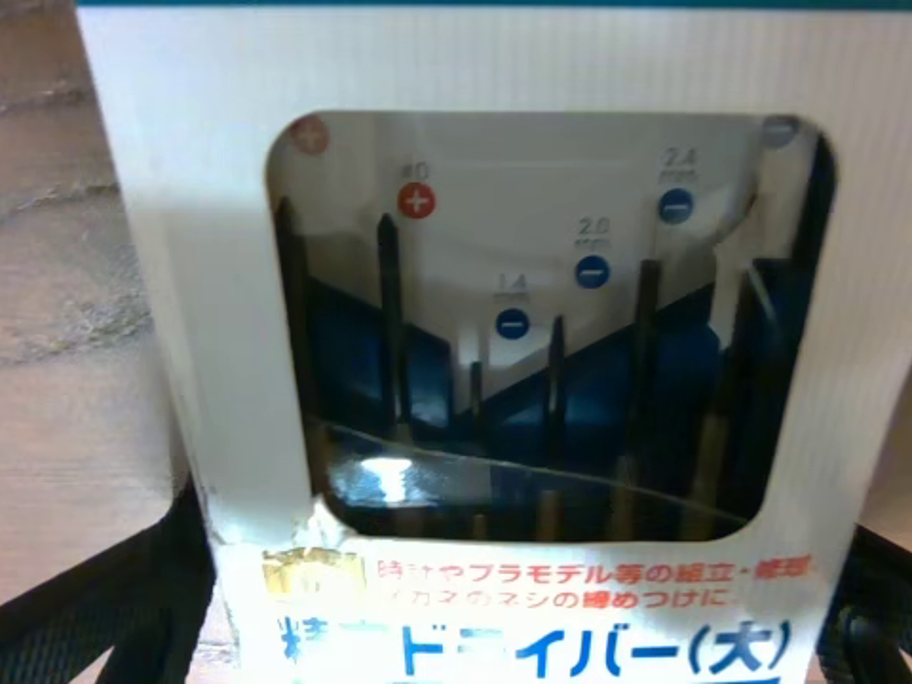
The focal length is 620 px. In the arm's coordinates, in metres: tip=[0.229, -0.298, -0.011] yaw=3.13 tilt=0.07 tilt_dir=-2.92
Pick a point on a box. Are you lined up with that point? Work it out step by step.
Box: at (544, 234)
Going straight down, the gripper lands at: (496, 565)
Offset right in the picture ~ 0.005 m
Offset up in the picture ~ 0.053 m
Picture right, in the arm's axes = (cos(yaw), sin(yaw)) = (cos(3.13), sin(3.13)) = (-1.000, 0.012)
Picture up, in the arm's axes = (-sin(yaw), cos(yaw)) = (-0.012, -1.000)
Move = offset right * picture right + offset up * picture up = 0.005 * (-1.000, 0.012) + 0.053 * (-0.012, -1.000) = (-0.006, -0.053) m
Goal = tip + move = (0.229, -0.298) + (-0.006, -0.053) = (0.223, -0.351) m
Distance to move = sqrt((-0.006)**2 + (-0.053)**2) = 0.053 m
Lined up (within 0.02 m)? 0.053 >= 0.02, so no
